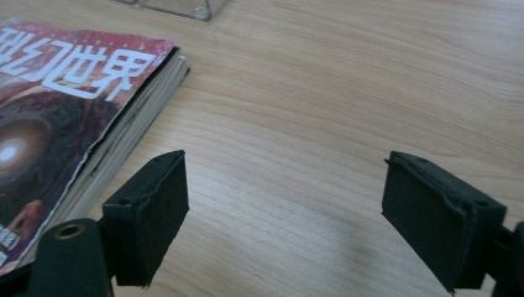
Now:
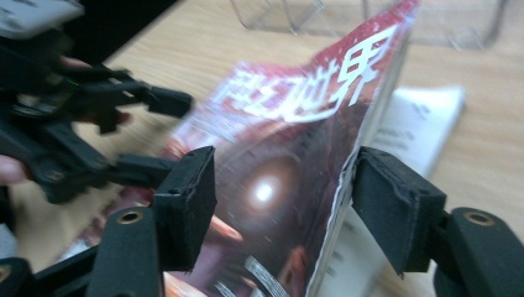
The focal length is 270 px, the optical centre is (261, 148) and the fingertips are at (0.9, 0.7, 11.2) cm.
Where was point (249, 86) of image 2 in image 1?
[12, 43]
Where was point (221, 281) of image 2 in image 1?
out of view
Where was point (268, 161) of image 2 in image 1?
[16, 122]
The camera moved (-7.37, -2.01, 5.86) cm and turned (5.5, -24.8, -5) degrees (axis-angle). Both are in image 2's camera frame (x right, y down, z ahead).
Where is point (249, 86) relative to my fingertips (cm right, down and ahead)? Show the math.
Same point in image 1: (12, 43)
Lens distortion: small
Corrected for the turn = (12, 43) rotated by (-5.5, 24.8, 5) degrees = (184, 80)
Parallax in x = 184 − 249 = -65 px
Pixels from centre = 184 − 261 = -77 px
Depth = (focal length × move right − pixels from centre × move ahead) / parallax = (270 × (-7.37) − (-77) × 5.86) / (-65) = (-1989.9 − (-451.22)) / (-65) = -1538.68 / (-65) = 23.7 cm
Right of the camera = (x − centre x) × depth / focal length = (249 − 261) × 23.7 / 270 = -1.1 cm
Down from the camera = (y − centre y) × depth / focal length = (86 − 148) × 23.7 / 270 = -5.4 cm
From the fingertips = (right, down, depth) − fingertips = (-1.1, -5.4, 23.7) − (0.9, 0.7, 11.2) = (-2.0, -6.1, 12.5) cm
Between the fingers? no
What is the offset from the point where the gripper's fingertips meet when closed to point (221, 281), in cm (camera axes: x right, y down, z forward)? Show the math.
Same point in image 1: out of view, so can't triangulate
Depth ≈ 13.6 cm
Right of the camera = (x − centre x) × depth / focal length = (221 − 261) × 13.6 / 270 = -2.0 cm
Down from the camera = (y − centre y) × depth / focal length = (281 − 148) × 13.6 / 270 = 6.7 cm
From the fingertips = (right, down, depth) − fingertips = (-2.0, 6.7, 13.6) − (0.9, 0.7, 11.2) = (-2.9, 6.0, 2.4) cm
Between the fingers? no
